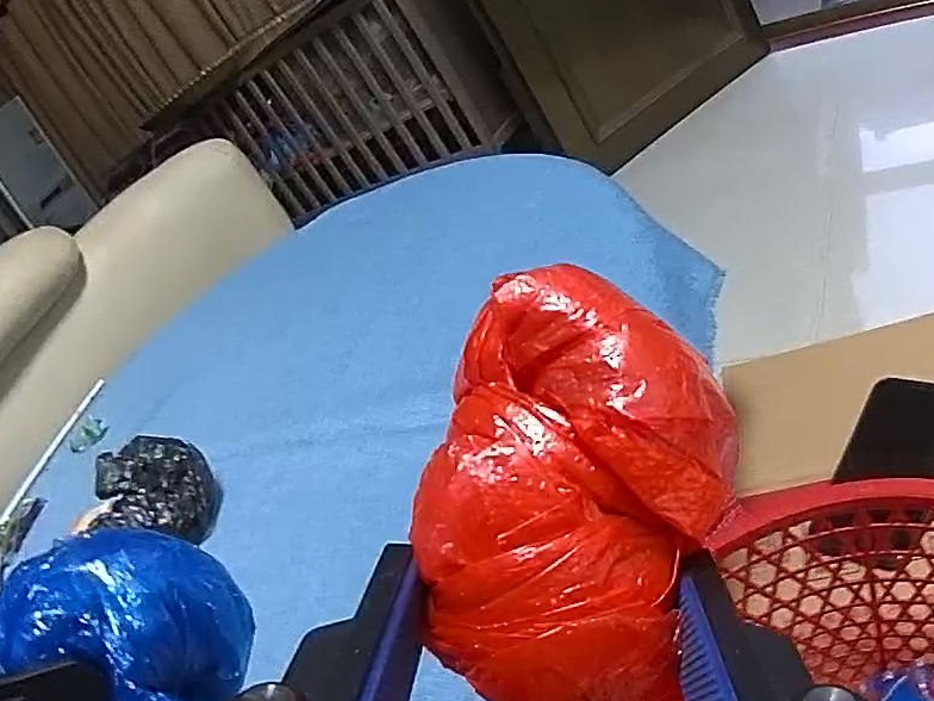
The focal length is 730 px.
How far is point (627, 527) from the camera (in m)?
0.117
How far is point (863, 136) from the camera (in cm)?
163.8
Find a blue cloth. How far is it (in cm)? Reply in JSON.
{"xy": [311, 371], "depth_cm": 55.9}
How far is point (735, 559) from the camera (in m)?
0.318
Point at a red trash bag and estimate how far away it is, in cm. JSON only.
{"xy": [589, 457], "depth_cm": 11.9}
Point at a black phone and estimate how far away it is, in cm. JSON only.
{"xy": [907, 430], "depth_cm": 45.2}
